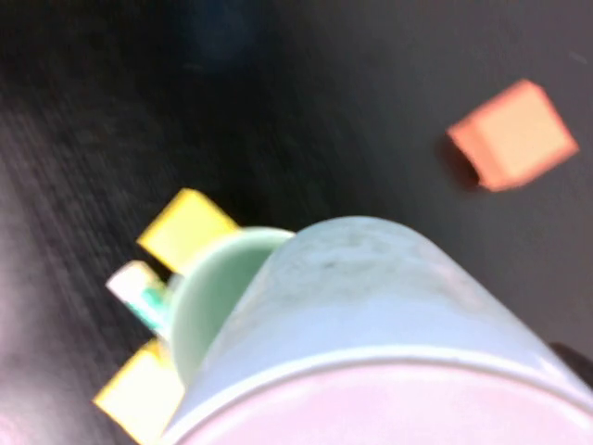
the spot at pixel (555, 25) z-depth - 32.4 centimeters
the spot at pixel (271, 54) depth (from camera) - 31.7 centimeters
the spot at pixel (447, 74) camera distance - 32.2 centimeters
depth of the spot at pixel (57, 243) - 31.1 centimeters
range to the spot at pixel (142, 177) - 31.3 centimeters
